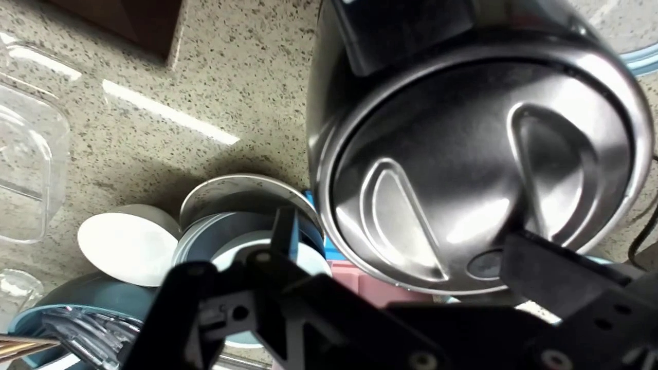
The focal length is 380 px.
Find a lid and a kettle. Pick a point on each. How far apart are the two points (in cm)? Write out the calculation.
Lid: at (478, 157), depth ≈ 12.7 cm
Kettle: at (480, 124), depth ≈ 12.1 cm
Gap in the image plane ≈ 1.0 cm
Depth gap = 12.7 - 12.1 = 0.6 cm
Total distance = √(gap in the image plane² + depth gap²) = √(1.0² + 0.6²) = 1.2 cm
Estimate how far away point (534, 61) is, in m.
0.111
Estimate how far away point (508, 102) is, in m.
0.117
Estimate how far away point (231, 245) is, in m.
0.375
